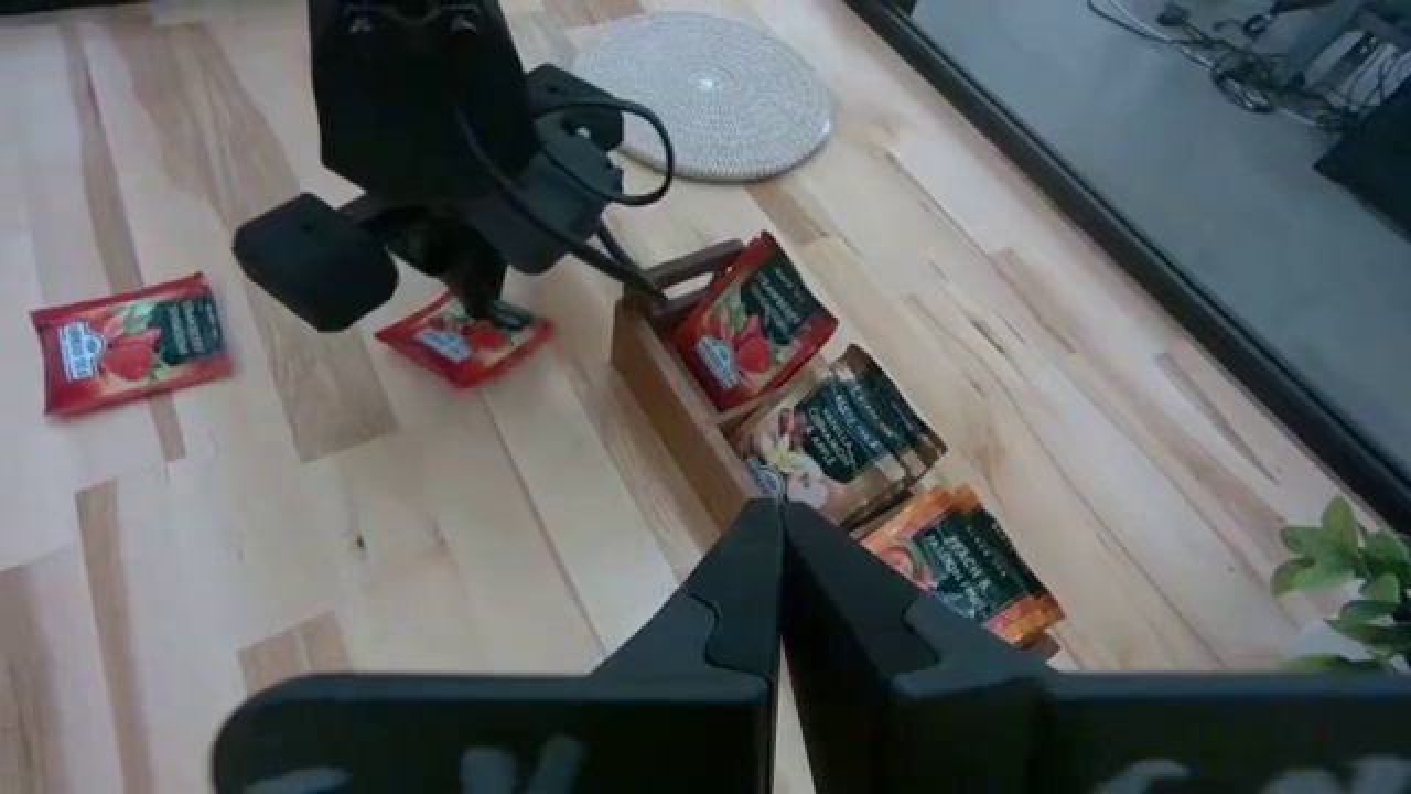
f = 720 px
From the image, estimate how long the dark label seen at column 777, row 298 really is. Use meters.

0.040 meters

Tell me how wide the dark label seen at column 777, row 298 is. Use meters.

0.027 meters

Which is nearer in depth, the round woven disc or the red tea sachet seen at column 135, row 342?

The red tea sachet

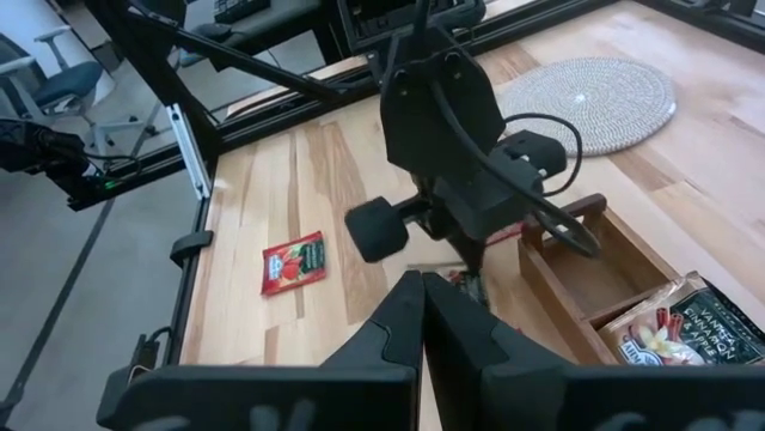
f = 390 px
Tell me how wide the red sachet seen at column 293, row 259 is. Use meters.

0.074 meters

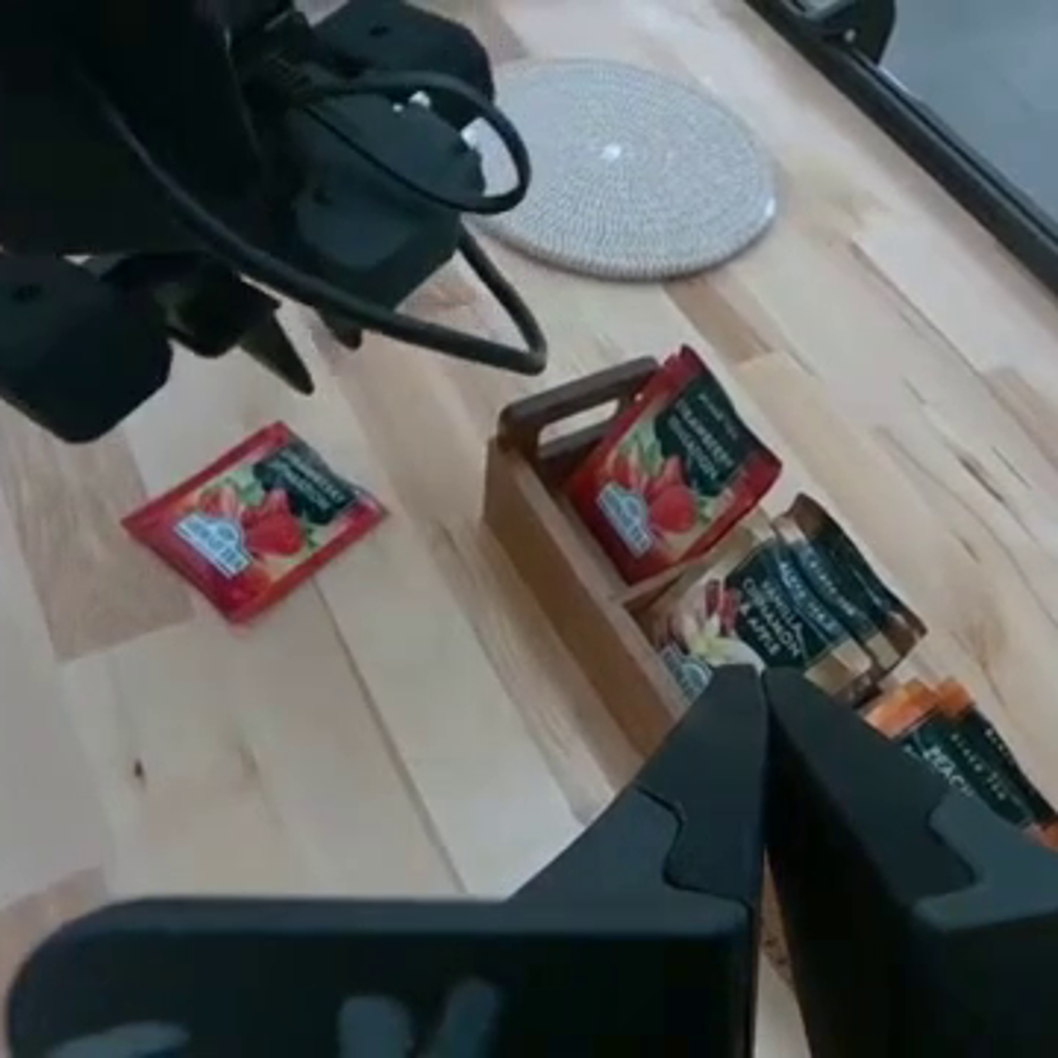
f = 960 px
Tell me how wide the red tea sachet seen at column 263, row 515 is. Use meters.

0.070 meters

